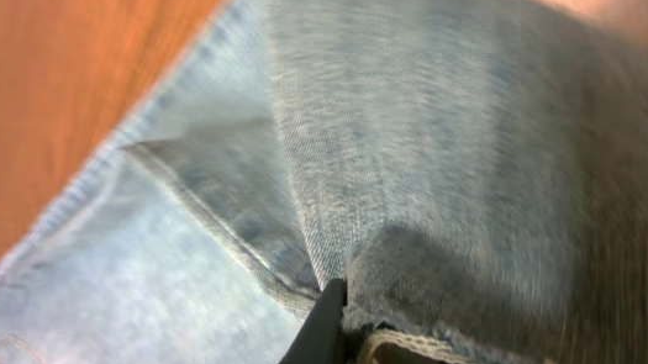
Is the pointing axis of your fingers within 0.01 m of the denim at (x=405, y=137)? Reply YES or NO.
NO.
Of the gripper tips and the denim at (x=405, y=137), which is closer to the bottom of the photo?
The gripper tips are closer to the bottom edge than the denim at (x=405, y=137).
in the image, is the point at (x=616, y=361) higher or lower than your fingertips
The point at (x=616, y=361) is lower in the image.
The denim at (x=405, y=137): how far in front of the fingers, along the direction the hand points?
It's 7.2 cm.
